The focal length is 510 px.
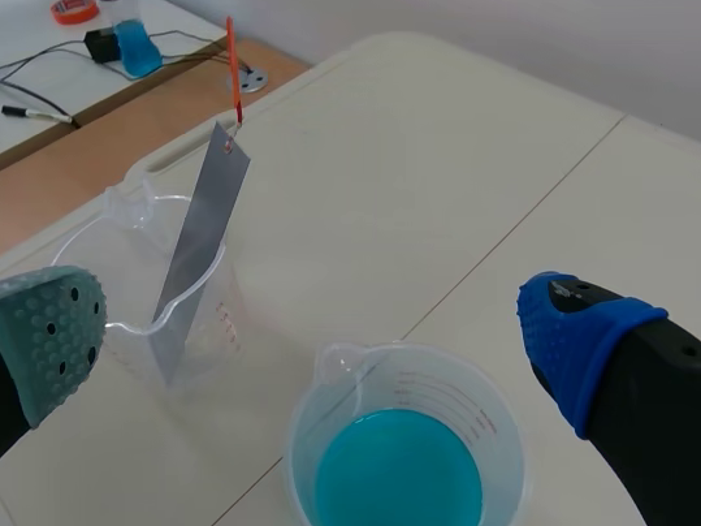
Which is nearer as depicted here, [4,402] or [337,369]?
[4,402]

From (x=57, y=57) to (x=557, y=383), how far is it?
3.785 ft

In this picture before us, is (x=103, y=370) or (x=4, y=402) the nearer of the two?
(x=4, y=402)

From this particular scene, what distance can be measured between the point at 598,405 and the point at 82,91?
1.023 meters

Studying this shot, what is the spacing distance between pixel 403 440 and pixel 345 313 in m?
0.109

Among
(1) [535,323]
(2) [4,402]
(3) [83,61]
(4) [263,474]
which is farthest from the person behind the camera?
(3) [83,61]

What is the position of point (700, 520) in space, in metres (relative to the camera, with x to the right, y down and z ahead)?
(0.048, 0.035, 0.067)

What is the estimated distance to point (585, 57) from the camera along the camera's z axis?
587 millimetres

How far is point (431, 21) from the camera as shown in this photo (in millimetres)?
704

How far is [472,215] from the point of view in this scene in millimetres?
387

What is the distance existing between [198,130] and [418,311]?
0.931 feet

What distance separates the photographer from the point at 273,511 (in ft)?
0.876

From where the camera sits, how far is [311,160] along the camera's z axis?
0.437 m

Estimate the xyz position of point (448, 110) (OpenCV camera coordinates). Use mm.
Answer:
(90, -140, 469)

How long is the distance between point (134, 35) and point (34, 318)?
0.974m

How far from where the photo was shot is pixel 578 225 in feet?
1.227

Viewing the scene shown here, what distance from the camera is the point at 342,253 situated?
37.3cm

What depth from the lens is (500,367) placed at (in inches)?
12.15

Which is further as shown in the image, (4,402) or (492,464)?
(492,464)

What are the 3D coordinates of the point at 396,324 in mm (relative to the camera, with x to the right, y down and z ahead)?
(30, 40, 332)

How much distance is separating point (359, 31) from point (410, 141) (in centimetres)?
44.7

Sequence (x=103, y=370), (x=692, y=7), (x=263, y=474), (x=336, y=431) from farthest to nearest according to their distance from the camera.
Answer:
(x=692, y=7), (x=103, y=370), (x=263, y=474), (x=336, y=431)

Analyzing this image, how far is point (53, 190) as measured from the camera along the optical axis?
767 millimetres
